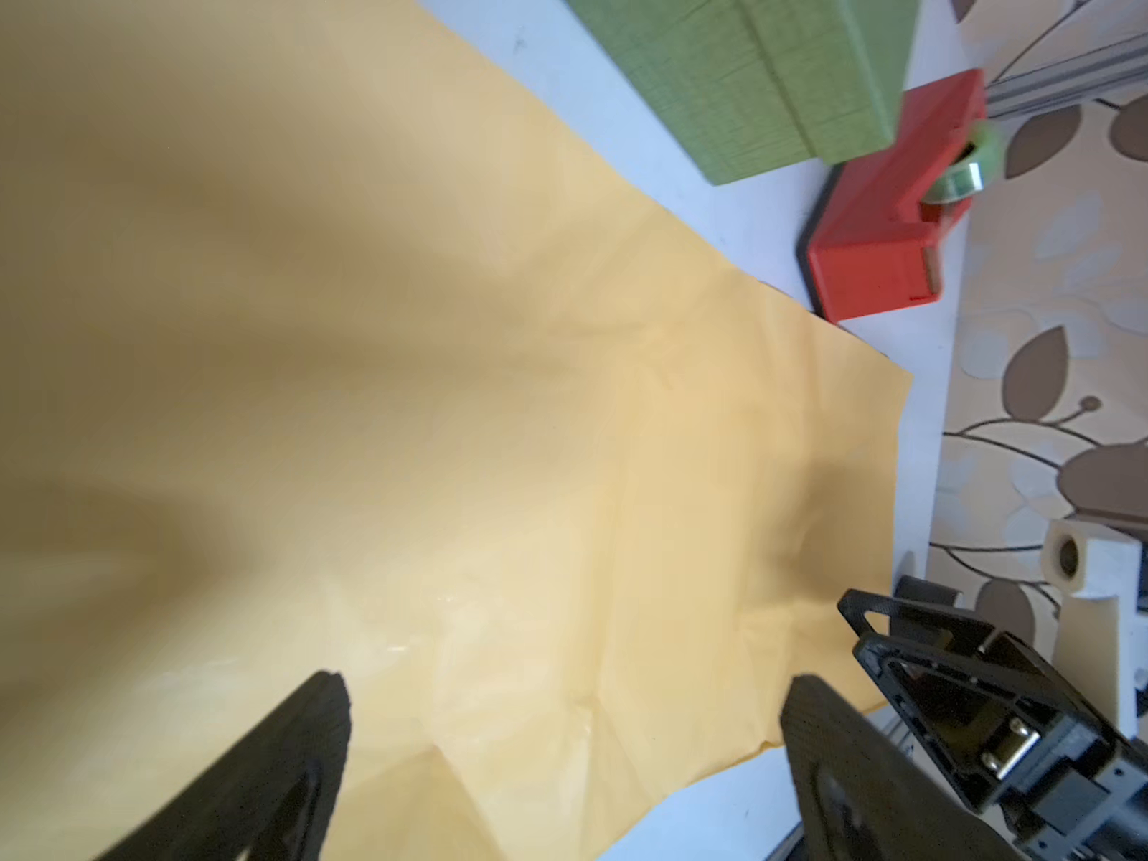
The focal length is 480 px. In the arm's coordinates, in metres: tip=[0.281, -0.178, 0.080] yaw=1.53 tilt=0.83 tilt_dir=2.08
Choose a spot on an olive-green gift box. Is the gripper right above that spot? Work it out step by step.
Olive-green gift box: at (761, 74)
Where the gripper would land: (406, 597)
Gap right in the image ~ 0.108 m
Gap up in the image ~ 0.161 m
Image right, in the arm's axes = (cos(yaw), sin(yaw)) = (cos(1.53), sin(1.53)) = (0.041, 0.999)
Image up, in the arm's axes = (-sin(yaw), cos(yaw)) = (-0.999, 0.041)
Move = gap right * image right + gap up * image up = 0.108 * (0.041, 0.999) + 0.161 * (-0.999, 0.041) = (-0.156, 0.114) m
Goal = tip + move = (0.281, -0.178) + (-0.156, 0.114) = (0.125, -0.064) m
Distance to move = sqrt((-0.156)**2 + 0.114**2) = 0.193 m
Lined up (within 0.02 m)? 0.193 >= 0.02, so no
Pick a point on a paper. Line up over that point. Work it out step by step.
Paper: at (404, 374)
Where the gripper would land: (406, 597)
Gap right in the image ~ 0.000 m
Gap up in the image ~ 0.062 m
Image right, in the arm's axes = (cos(yaw), sin(yaw)) = (cos(1.53), sin(1.53)) = (0.041, 0.999)
Image up, in the arm's axes = (-sin(yaw), cos(yaw)) = (-0.999, 0.041)
Move = gap right * image right + gap up * image up = 0.000 * (0.041, 0.999) + 0.062 * (-0.999, 0.041) = (-0.062, 0.003) m
Goal = tip + move = (0.281, -0.178) + (-0.062, 0.003) = (0.219, -0.175) m
Distance to move = sqrt((-0.062)**2 + 0.003**2) = 0.062 m
Lined up before the move (within 0.02 m)? 0.062 >= 0.02, so no
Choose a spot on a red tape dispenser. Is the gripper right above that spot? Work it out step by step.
Red tape dispenser: at (888, 223)
Where the gripper would land: (406, 597)
Gap right in the image ~ 0.258 m
Gap up in the image ~ 0.146 m
Image right, in the arm's axes = (cos(yaw), sin(yaw)) = (cos(1.53), sin(1.53)) = (0.041, 0.999)
Image up, in the arm's axes = (-sin(yaw), cos(yaw)) = (-0.999, 0.041)
Move = gap right * image right + gap up * image up = 0.258 * (0.041, 0.999) + 0.146 * (-0.999, 0.041) = (-0.135, 0.264) m
Goal = tip + move = (0.281, -0.178) + (-0.135, 0.264) = (0.146, 0.086) m
Distance to move = sqrt((-0.135)**2 + 0.264**2) = 0.297 m
Lined up (within 0.02 m)? 0.297 >= 0.02, so no
